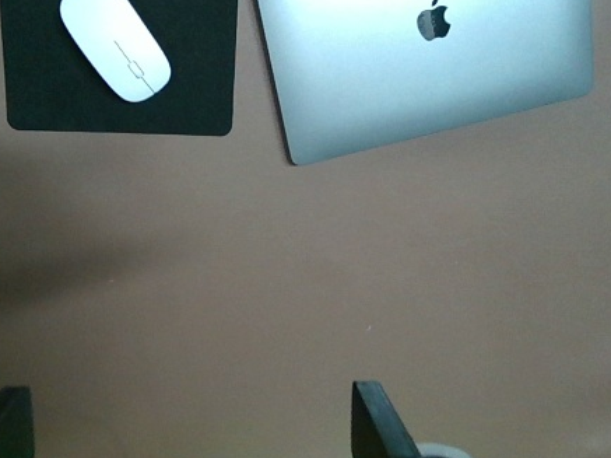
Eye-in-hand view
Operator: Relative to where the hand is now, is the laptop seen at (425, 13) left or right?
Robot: Right.
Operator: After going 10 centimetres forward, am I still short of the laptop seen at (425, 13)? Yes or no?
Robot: Yes.
